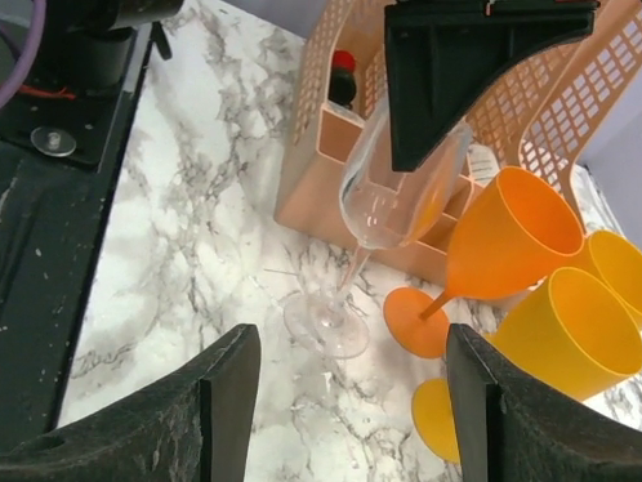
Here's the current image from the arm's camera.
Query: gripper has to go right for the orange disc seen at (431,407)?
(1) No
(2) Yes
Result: 2
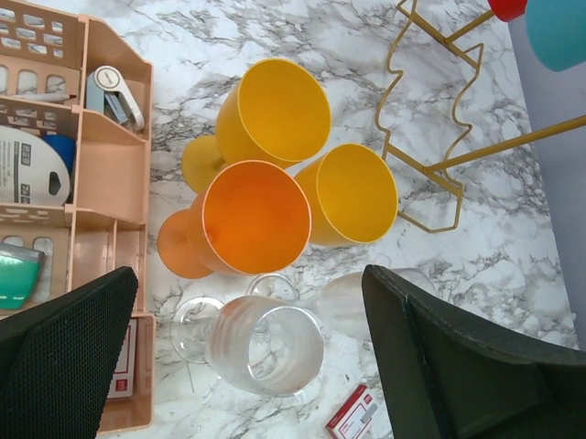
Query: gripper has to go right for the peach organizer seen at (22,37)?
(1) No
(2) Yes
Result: 1
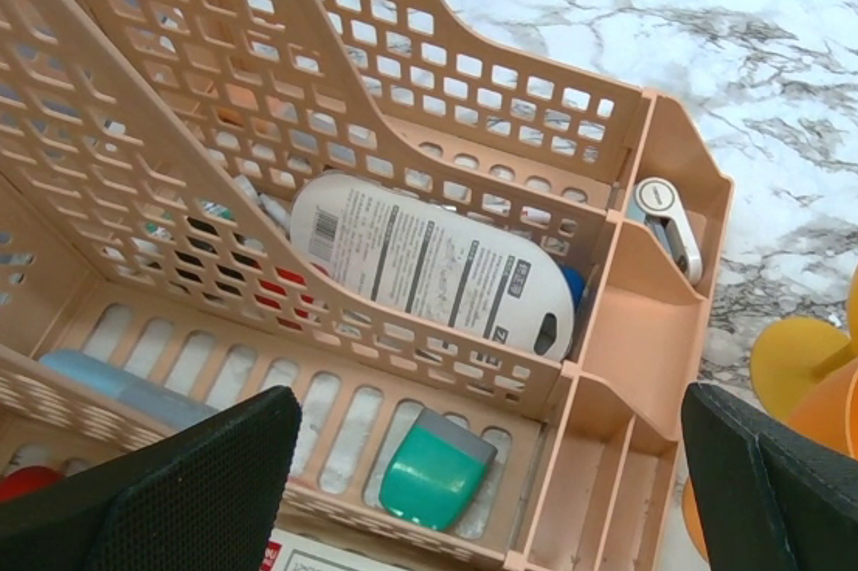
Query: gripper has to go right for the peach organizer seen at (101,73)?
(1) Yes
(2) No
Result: 2
